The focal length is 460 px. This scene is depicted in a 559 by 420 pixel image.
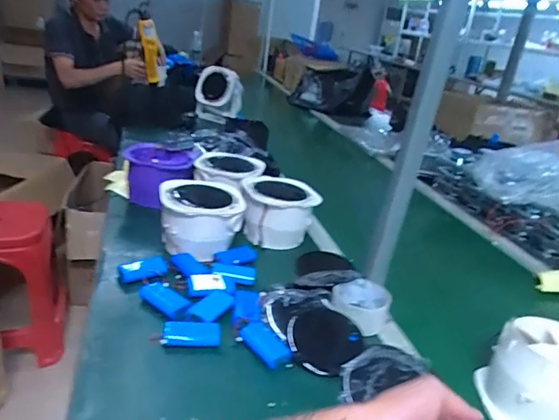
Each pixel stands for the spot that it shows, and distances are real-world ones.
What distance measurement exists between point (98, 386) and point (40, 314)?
3.538 feet

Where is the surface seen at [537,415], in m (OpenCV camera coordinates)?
(0.294, 0.234, 0.529)

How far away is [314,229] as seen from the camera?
3.006ft

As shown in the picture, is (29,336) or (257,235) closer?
(257,235)

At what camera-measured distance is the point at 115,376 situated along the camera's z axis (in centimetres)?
53.5

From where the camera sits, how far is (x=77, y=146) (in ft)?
7.91

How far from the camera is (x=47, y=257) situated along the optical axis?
56.00 inches

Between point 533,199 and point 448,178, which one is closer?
point 533,199

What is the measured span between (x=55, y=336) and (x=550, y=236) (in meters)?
1.44

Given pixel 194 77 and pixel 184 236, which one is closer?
pixel 184 236

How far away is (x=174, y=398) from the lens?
54.3 centimetres

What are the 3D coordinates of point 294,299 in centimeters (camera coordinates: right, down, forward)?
(2.2, 13.4, 69.4)

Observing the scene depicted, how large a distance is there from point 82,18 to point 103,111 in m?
0.43

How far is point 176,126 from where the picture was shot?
5.993 feet

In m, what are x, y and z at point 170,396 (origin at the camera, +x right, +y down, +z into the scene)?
(-0.128, 0.218, 0.542)

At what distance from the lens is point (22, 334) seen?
144.1 centimetres

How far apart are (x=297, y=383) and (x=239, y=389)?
72 millimetres

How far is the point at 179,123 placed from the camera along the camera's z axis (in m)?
1.80

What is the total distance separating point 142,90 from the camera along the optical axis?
2038 mm

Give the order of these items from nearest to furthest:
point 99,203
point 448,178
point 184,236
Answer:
point 184,236, point 448,178, point 99,203

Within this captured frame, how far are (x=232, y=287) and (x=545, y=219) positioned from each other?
2.635 feet

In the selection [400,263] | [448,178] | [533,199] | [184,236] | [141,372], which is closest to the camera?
[141,372]

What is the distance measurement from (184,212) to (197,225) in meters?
0.03
